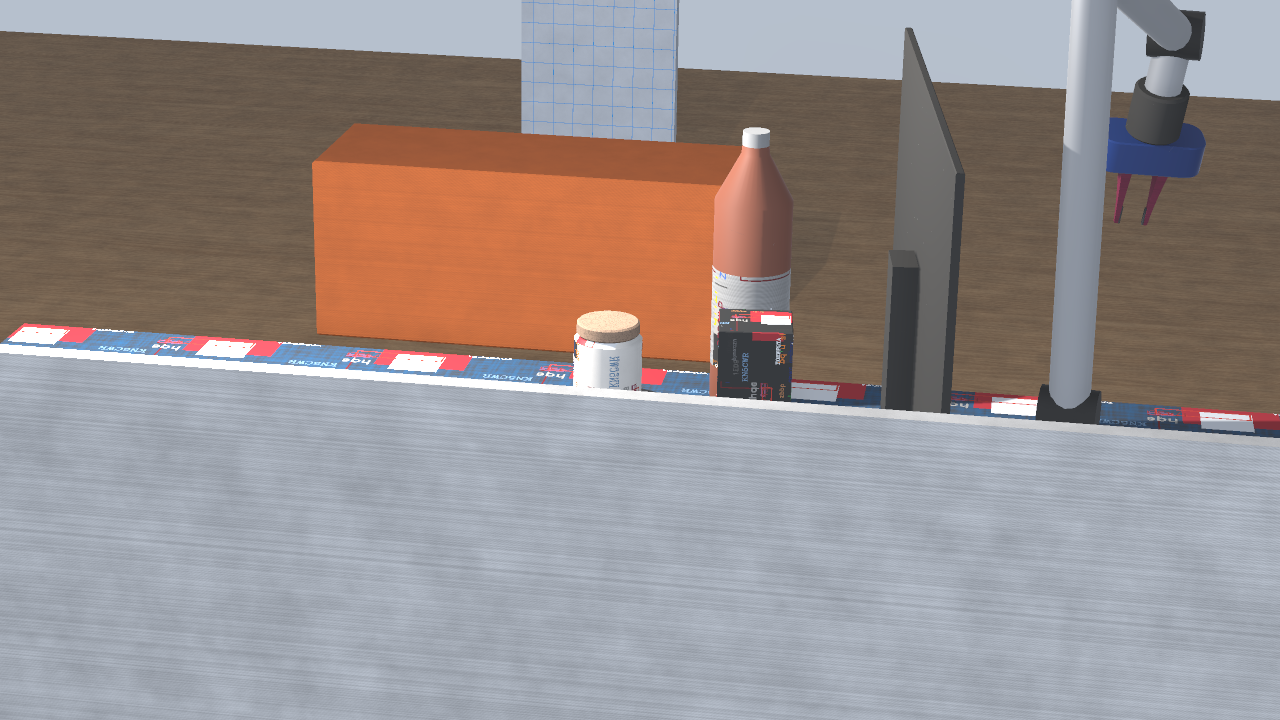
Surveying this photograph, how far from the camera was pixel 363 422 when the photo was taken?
2107 mm

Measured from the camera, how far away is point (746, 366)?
250.1cm

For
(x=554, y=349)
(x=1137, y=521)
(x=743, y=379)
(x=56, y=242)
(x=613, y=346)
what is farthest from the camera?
(x=56, y=242)

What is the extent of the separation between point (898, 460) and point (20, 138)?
15.299 feet

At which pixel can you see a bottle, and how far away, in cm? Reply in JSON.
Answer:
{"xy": [750, 238], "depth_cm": 277.7}

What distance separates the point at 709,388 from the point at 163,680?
864 millimetres

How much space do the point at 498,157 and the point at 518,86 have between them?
6.727 feet

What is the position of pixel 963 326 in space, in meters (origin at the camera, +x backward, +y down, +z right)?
(-5.082, -0.068, 0.653)

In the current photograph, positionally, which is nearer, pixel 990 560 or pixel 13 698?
pixel 990 560

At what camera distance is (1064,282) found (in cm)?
249.7

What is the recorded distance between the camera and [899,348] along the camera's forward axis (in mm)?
2456

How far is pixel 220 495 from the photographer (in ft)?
7.058

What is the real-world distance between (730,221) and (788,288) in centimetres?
10.9

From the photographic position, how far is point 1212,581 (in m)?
2.032

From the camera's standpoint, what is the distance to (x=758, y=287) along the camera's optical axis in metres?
2.796

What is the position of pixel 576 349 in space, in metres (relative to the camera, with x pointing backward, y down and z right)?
(-2.700, -0.011, -0.068)

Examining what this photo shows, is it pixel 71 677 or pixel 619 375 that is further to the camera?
pixel 619 375

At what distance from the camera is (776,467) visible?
2.060 metres
